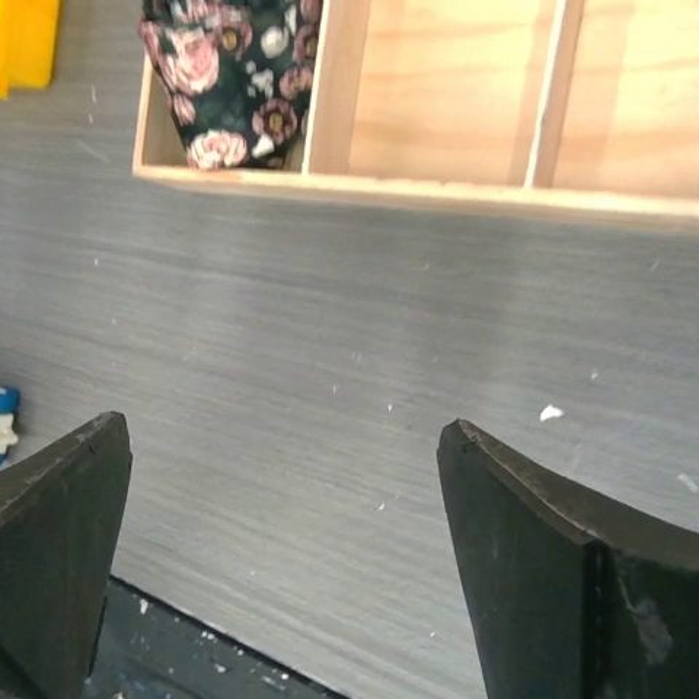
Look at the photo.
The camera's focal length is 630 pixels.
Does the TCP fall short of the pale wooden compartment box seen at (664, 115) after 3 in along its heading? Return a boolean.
true
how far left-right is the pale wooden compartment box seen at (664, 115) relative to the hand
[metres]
right 0.168 m
